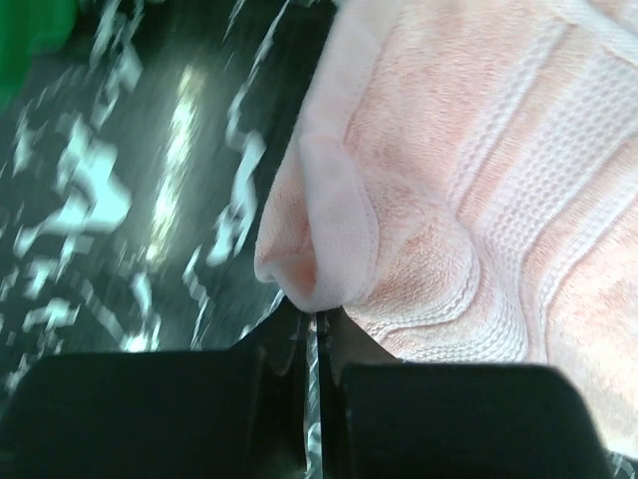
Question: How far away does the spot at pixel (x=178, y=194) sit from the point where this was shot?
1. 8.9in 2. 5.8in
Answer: 2

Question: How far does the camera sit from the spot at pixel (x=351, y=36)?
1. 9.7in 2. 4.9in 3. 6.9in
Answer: 2

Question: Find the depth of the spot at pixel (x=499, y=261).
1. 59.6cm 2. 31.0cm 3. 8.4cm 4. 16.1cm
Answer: 4

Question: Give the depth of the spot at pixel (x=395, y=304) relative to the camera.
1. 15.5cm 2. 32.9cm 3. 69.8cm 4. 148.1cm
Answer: 1

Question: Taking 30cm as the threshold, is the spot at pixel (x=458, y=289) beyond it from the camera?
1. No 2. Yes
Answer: 1

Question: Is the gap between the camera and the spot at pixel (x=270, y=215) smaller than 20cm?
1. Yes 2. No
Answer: 1

